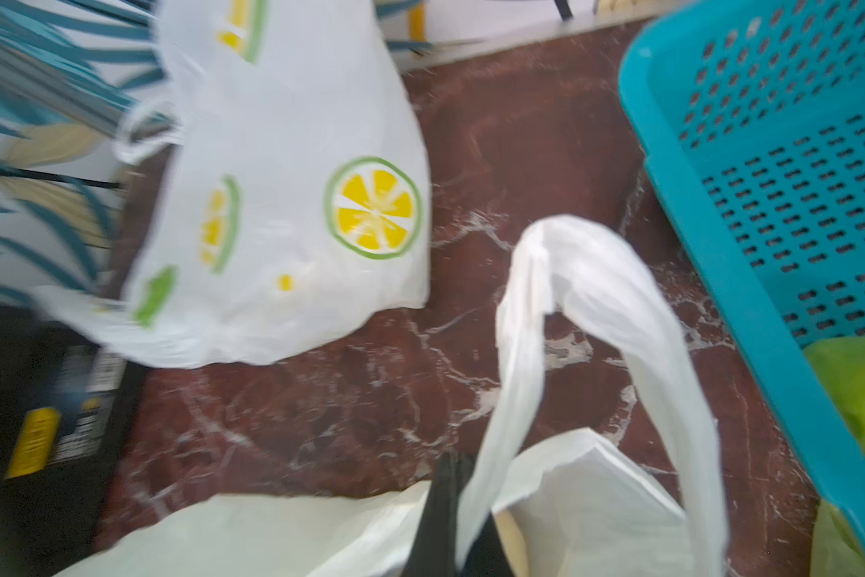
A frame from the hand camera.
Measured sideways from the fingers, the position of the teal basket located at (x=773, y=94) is 0.21 m to the right.
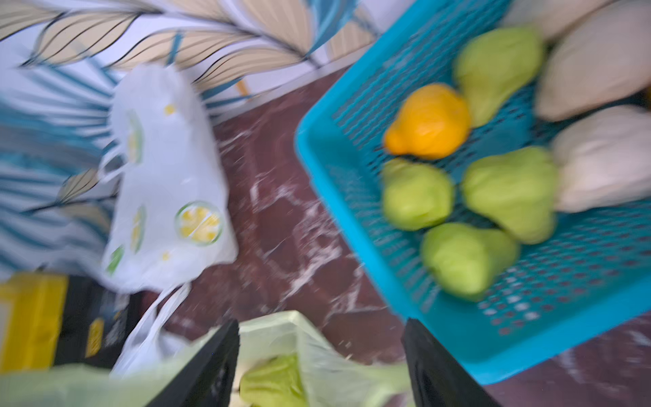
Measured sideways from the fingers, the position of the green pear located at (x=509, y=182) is 0.16 m to the right.
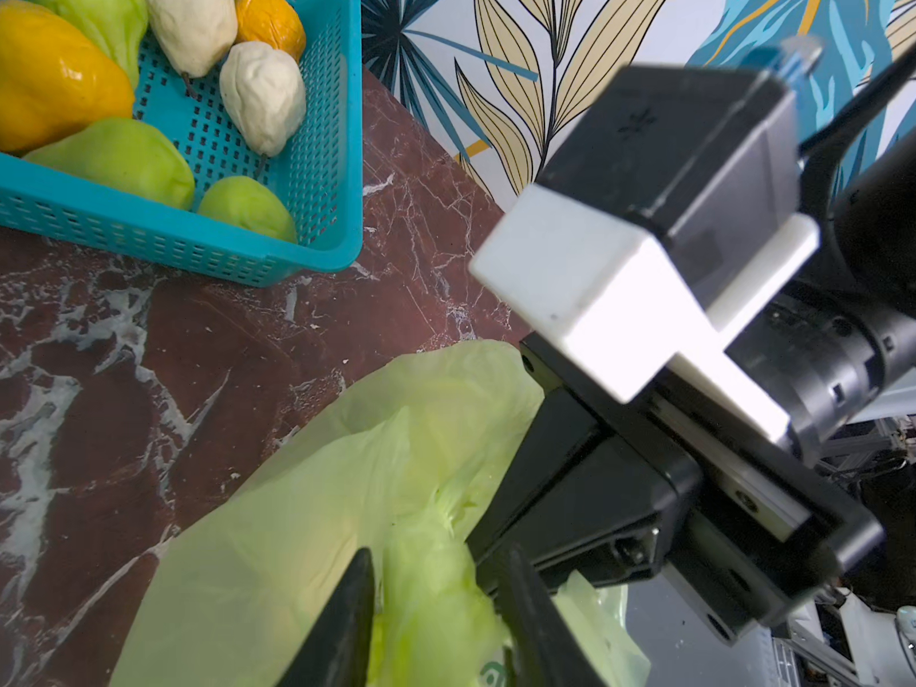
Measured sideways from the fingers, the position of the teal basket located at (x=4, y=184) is 0.19 m to the left.
